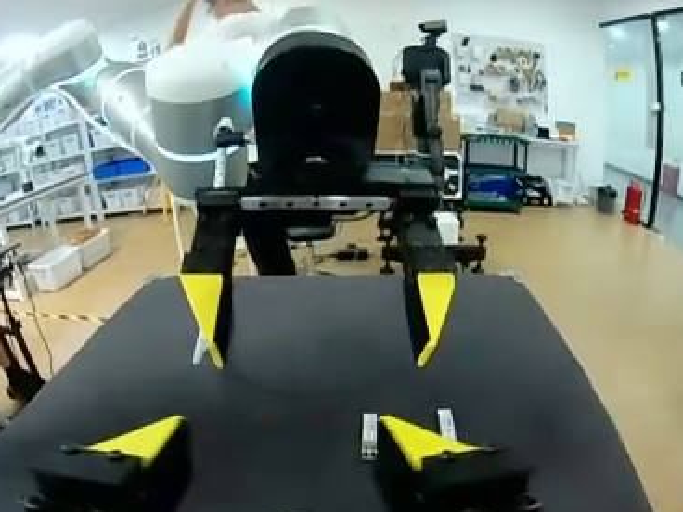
Along the camera's viewing axis, the point at x=119, y=186 is 3.94 metres out.
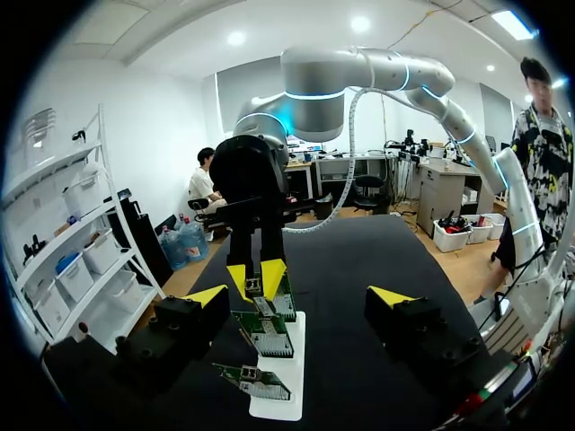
Along the camera's viewing axis, the point at x=312, y=176 is 2.59 metres out.
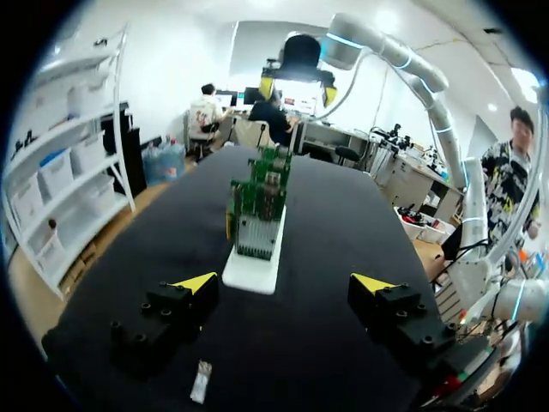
Along the camera's viewing axis, the point at x=334, y=250 is 0.34 metres out.
